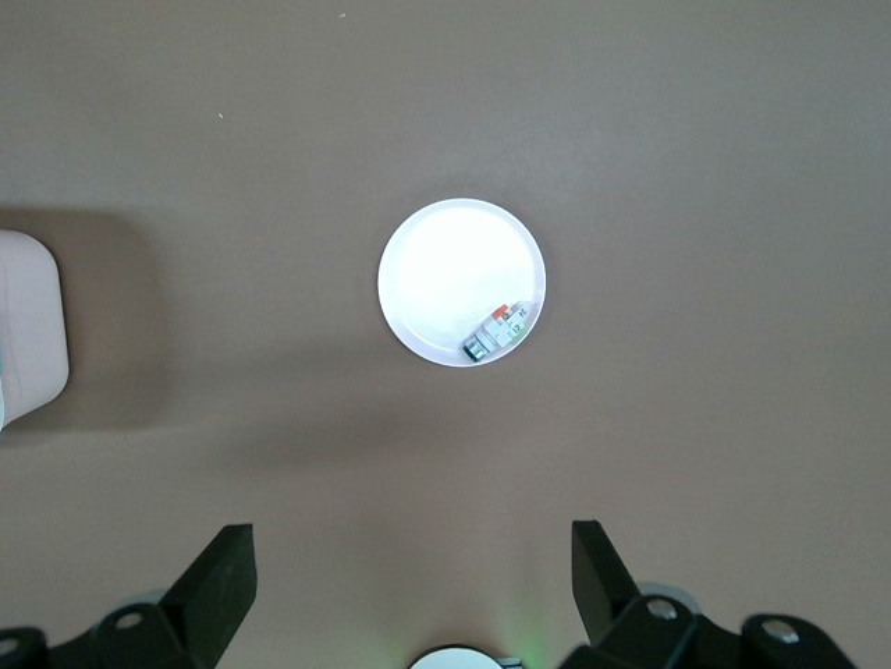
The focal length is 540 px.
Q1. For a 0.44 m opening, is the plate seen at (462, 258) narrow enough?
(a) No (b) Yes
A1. (b) Yes

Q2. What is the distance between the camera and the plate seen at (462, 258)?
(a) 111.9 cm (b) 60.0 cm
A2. (b) 60.0 cm

